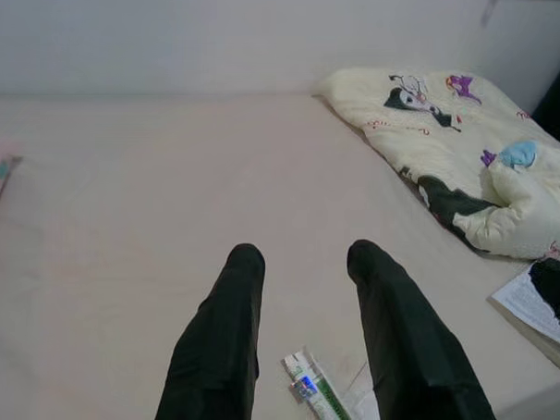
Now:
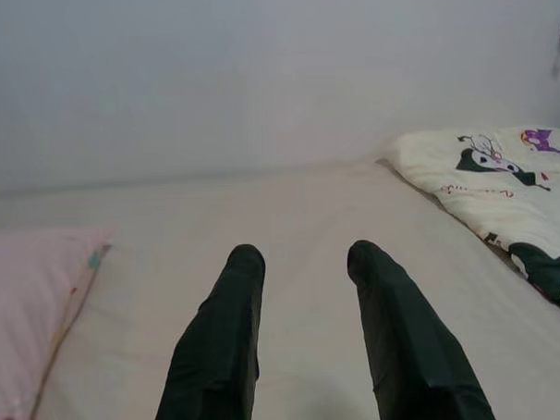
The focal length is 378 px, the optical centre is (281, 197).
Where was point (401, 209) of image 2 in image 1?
[328, 141]
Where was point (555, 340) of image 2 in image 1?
[441, 258]
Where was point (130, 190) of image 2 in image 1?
[47, 102]
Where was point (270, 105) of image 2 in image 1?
[204, 22]
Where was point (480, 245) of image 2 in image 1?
[394, 178]
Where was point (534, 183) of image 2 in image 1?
[449, 125]
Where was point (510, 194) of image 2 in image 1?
[427, 132]
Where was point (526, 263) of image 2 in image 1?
[429, 193]
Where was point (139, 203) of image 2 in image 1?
[57, 117]
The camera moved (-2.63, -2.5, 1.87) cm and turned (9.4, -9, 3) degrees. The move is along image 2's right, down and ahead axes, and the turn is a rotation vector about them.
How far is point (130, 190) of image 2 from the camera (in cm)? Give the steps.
Same point in image 1: (47, 102)
Lens distortion: small
Without the rotation = (47, 102) rotated by (-9.4, 9, -3) degrees = (124, 180)
Shift in y = 180 − 190 = -10 px
Pixels from centre = 180 − 197 = -17 px
Depth = (focal length × move down − pixels from centre × move ahead) ÷ shift = (378 × (-2.5) − (-17) × 1.87) ÷ (-10) = (-945 − (-31.79)) ÷ (-10) = -913.21 ÷ (-10) = 91.3 cm
